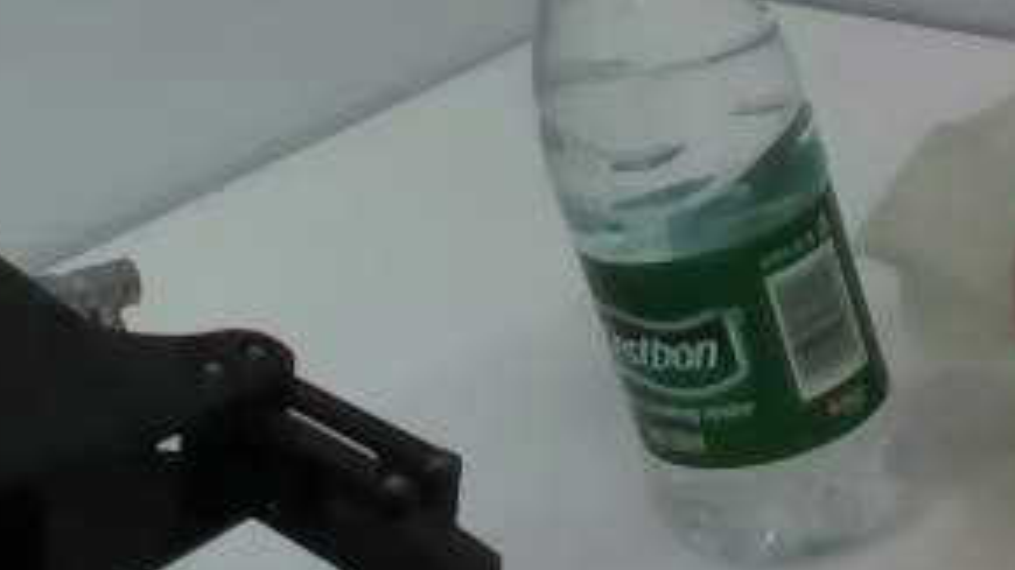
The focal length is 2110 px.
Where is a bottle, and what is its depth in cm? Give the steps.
Pixel: (670, 103)
Opposite edges: (569, 220), (818, 138)
Size in pixels = sqrt((818 - 569)^2 + (220 - 138)^2) = 262 px
Actual size: about 5.7 cm
Depth = focal length * actual size / size in pixels = 2110 * 5.7 / 262 = 45.9 cm
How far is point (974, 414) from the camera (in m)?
0.530
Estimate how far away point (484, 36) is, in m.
0.951
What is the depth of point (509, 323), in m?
0.680
